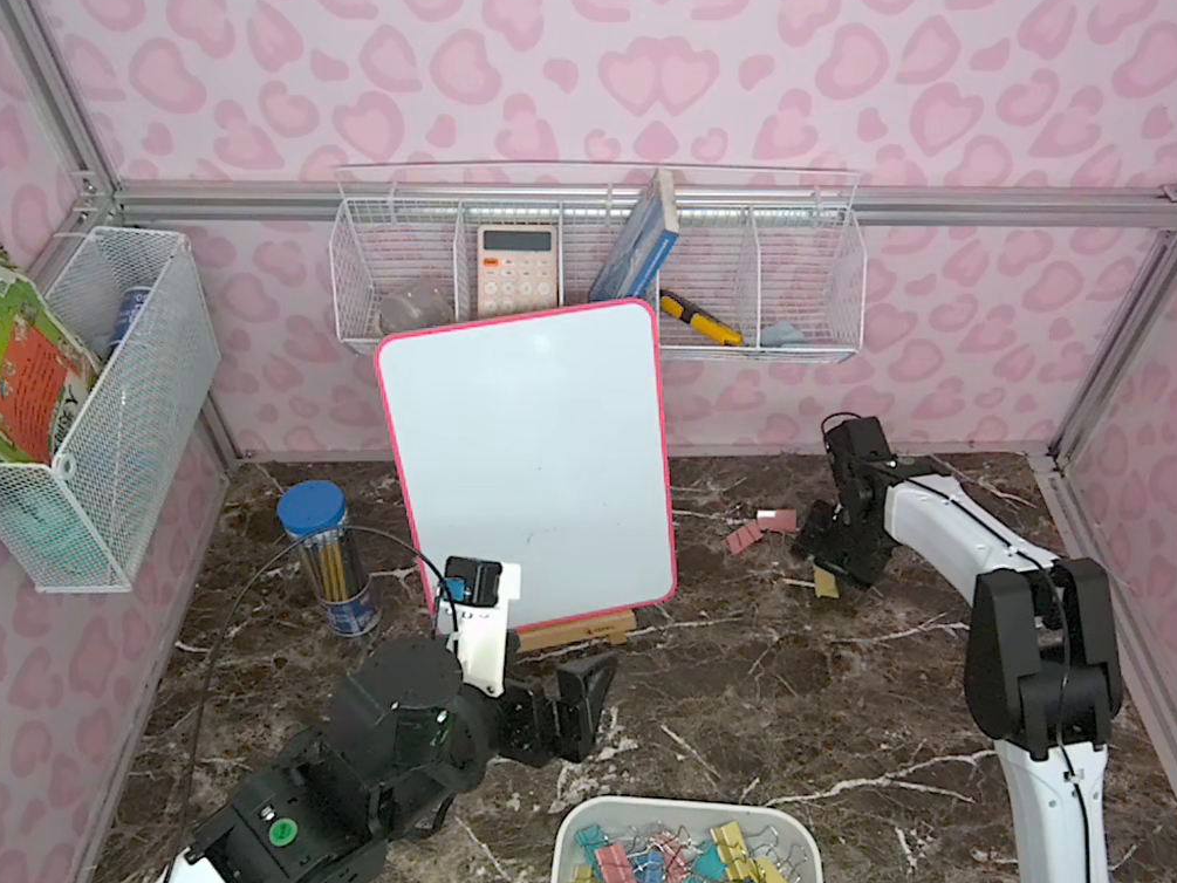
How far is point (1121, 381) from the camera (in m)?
1.143
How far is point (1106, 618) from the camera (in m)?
0.637
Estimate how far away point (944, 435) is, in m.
1.254
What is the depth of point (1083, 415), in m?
1.208
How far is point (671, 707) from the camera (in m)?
0.983
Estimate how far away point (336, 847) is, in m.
0.483
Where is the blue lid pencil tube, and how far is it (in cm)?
(315, 513), 90.7 cm
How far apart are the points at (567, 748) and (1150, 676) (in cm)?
80.3
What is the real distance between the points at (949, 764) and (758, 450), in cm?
51.0
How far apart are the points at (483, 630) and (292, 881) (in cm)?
19.4
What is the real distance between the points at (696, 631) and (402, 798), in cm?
57.2
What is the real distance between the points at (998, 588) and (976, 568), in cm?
5.2
